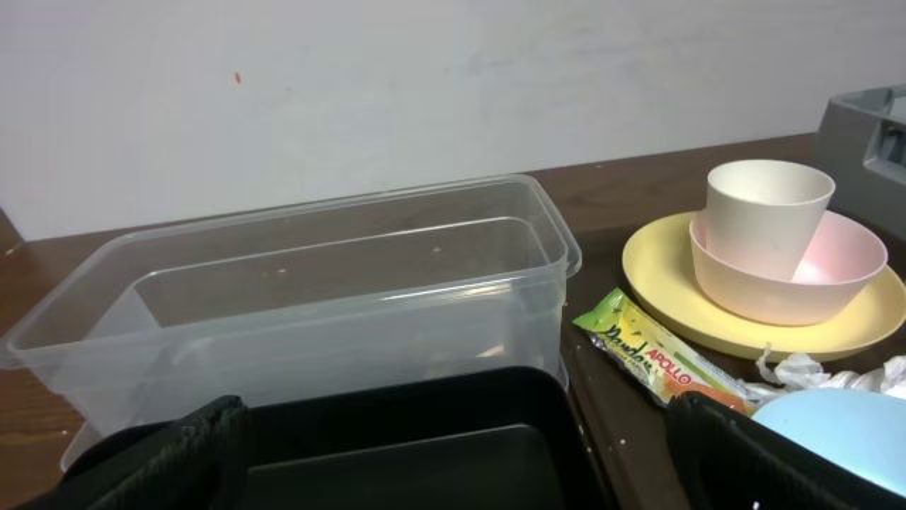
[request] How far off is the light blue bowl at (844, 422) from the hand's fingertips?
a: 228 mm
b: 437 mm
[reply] a
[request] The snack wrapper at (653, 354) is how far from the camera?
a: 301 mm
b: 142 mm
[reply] a
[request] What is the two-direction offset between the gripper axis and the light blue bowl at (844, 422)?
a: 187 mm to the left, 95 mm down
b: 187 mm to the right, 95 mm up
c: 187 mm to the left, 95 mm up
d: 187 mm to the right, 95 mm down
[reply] d
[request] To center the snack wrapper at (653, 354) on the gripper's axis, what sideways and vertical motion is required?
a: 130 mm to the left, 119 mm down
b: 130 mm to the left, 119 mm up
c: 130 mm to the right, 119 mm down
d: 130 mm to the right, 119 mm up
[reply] c
